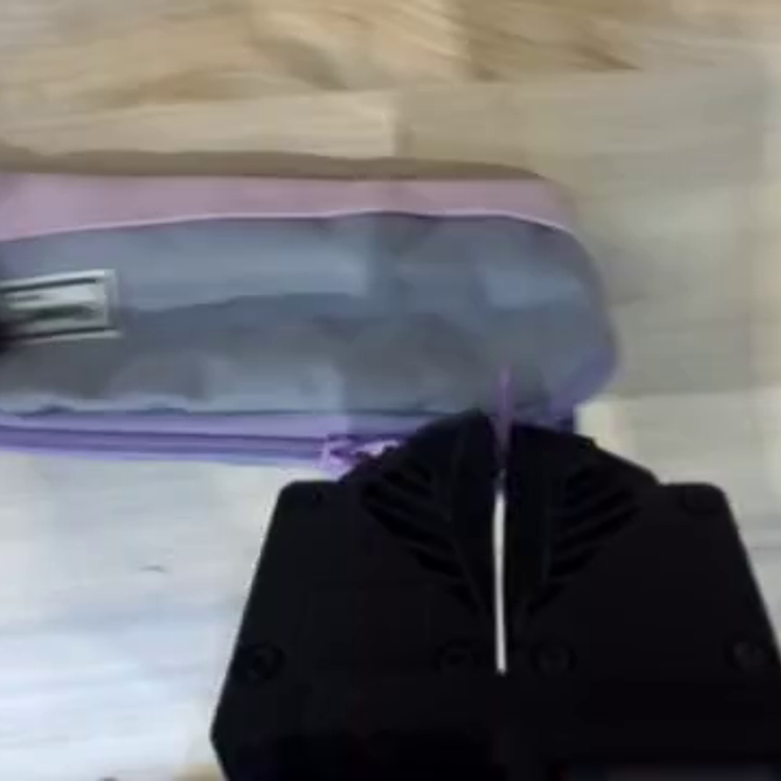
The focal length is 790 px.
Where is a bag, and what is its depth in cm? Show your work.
Location: (257, 322)
Edge pixels: (234, 461), (237, 179)
Apparent size = √((237 − 234)² + (461 − 179)²) = 282 px
Physical size ≈ 8.8 cm
Distance = focal length × physical size / apparent size = 790 × 8.8 / 282 = 24.7 cm
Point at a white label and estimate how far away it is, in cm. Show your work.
Location: (59, 304)
Edge pixels: (7, 312), (113, 303)
Apparent size = √((113 − 7)² + (312 − 303)²) = 106 px
Physical size ≈ 3.0 cm
Distance = focal length × physical size / apparent size = 790 × 3.0 / 106 = 22.4 cm
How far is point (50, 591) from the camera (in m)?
0.374
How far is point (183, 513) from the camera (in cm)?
35.3
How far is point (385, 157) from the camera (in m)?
0.268
